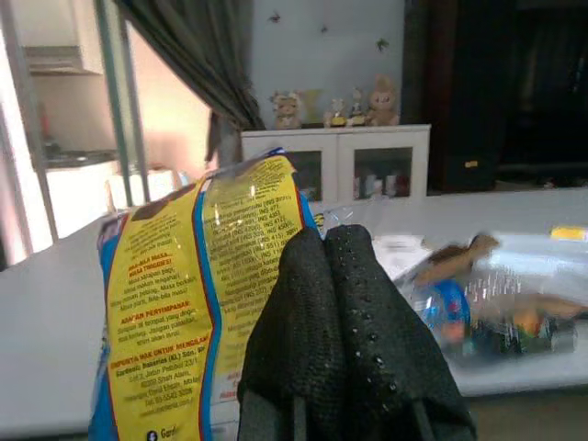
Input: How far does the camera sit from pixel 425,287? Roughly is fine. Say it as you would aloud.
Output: Thirty-eight centimetres.
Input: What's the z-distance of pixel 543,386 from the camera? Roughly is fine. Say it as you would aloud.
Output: Twenty-eight centimetres.
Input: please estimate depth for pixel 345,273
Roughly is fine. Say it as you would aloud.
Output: Seven centimetres.
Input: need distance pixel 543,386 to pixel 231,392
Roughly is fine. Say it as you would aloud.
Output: Twenty-eight centimetres.
